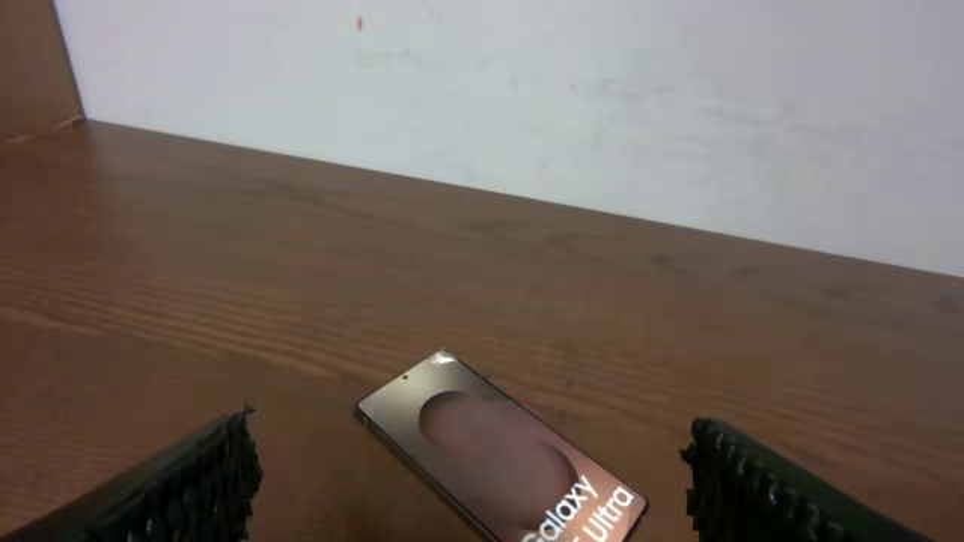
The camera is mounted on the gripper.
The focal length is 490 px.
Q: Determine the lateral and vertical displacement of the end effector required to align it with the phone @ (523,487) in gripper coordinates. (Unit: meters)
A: 0.022 m right; 0.158 m down
